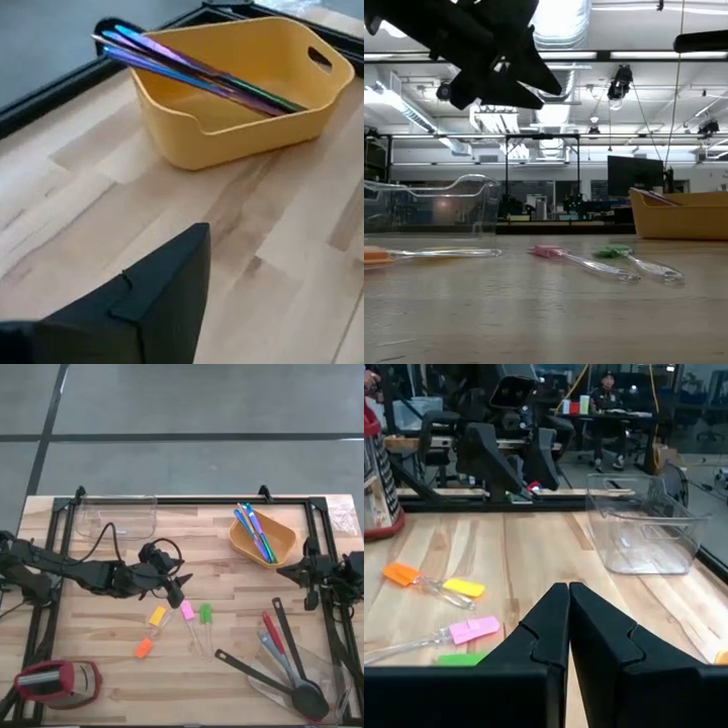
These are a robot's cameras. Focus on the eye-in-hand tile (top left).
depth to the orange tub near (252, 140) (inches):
14.6
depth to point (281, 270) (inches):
12.0
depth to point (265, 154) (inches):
15.7
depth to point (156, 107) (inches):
12.8
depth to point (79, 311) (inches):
2.6
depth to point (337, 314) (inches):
10.9
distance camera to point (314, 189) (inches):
14.3
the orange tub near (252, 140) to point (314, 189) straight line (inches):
2.9
